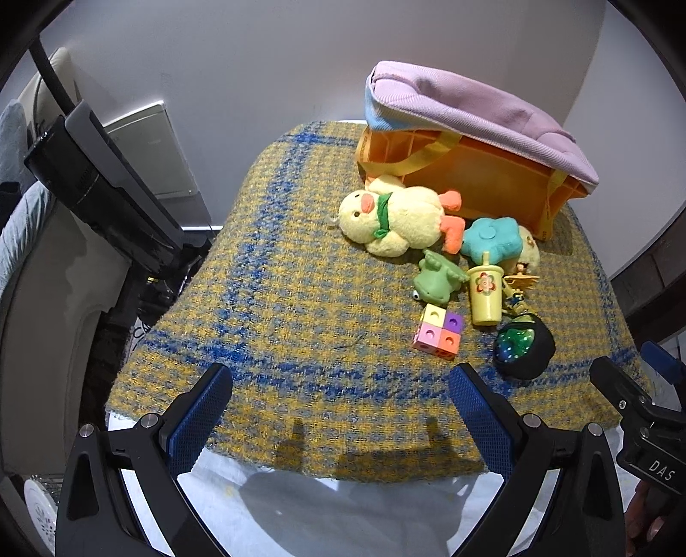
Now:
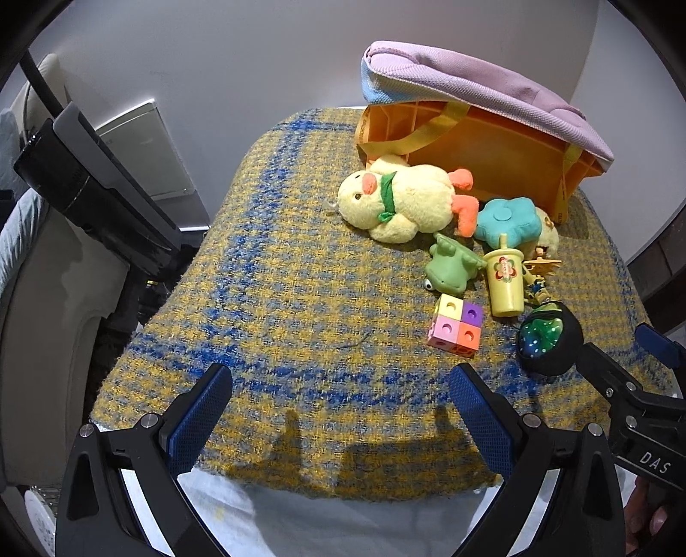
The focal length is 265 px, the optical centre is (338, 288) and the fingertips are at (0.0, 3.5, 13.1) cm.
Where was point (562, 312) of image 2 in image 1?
[535, 323]
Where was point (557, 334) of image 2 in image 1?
[529, 343]
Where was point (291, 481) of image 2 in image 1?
[292, 462]
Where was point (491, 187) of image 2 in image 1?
[480, 206]
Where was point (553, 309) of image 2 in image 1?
[527, 321]
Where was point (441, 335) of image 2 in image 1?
[425, 339]
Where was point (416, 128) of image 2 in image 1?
[412, 153]
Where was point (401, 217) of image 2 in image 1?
[395, 234]
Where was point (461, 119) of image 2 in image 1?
[453, 146]
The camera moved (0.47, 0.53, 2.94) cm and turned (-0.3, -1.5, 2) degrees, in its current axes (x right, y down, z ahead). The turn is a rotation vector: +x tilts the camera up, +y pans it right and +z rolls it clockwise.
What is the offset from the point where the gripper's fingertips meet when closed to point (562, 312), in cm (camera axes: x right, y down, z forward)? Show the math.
Same point in image 1: (535, 323)
Lens distortion: too large to triangulate
Estimated depth ≈ 14.5 cm
Right of the camera ≈ 16.8 cm
Down from the camera ≈ 1.8 cm
Offset = (right, down, depth) - fingertips = (16.8, 1.8, 14.5) - (0.0, 3.5, 13.1) = (16.8, -1.7, 1.4) cm
Between the fingers? no
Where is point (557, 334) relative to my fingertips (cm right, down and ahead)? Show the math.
Same point in image 1: (529, 343)
Lens distortion: too large to triangulate
Estimated depth ≈ 13.9 cm
Right of the camera ≈ 15.7 cm
Down from the camera ≈ 3.3 cm
Offset = (right, down, depth) - fingertips = (15.7, 3.3, 13.9) - (0.0, 3.5, 13.1) = (15.7, -0.2, 0.8) cm
Between the fingers? no
